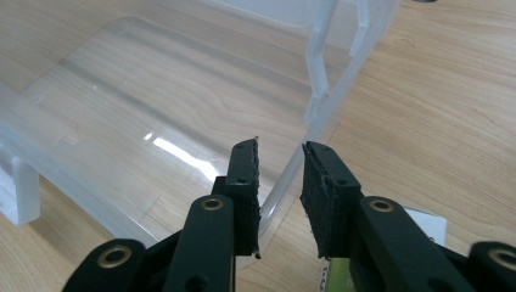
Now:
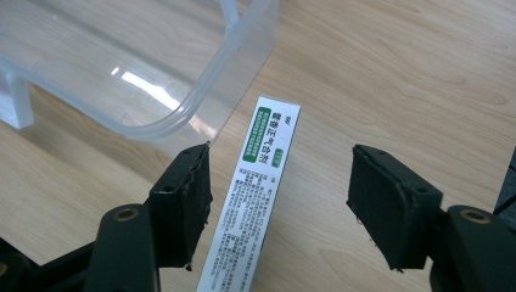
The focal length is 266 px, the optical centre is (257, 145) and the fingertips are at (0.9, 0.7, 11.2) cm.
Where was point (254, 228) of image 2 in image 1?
out of view
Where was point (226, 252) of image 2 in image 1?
out of view
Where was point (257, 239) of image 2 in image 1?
out of view
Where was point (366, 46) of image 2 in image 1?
[459, 118]
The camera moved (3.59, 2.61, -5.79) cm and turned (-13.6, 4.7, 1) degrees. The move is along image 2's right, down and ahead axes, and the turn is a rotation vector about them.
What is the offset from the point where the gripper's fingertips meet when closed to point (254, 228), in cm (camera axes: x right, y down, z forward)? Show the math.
Match in image 1: out of view, so can't triangulate
Depth by eye: about 14.7 cm
Right of the camera = (x - centre x) * depth / focal length = (254 - 257) * 14.7 / 266 = -0.2 cm
Down from the camera = (y - centre y) * depth / focal length = (228 - 145) * 14.7 / 266 = 4.6 cm
From the fingertips = (right, down, depth) - fingertips = (-0.2, 4.6, 14.7) - (0.9, 0.7, 11.2) = (-1.1, 3.9, 3.5) cm
Is that point where the fingertips would close? no
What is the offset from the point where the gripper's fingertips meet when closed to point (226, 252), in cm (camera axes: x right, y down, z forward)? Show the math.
Match in image 1: out of view, so can't triangulate
Depth by eye: about 14.4 cm
Right of the camera = (x - centre x) * depth / focal length = (226 - 257) * 14.4 / 266 = -1.7 cm
Down from the camera = (y - centre y) * depth / focal length = (252 - 145) * 14.4 / 266 = 5.8 cm
From the fingertips = (right, down, depth) - fingertips = (-1.7, 5.8, 14.4) - (0.9, 0.7, 11.2) = (-2.6, 5.1, 3.2) cm
Is that point where the fingertips would close? no
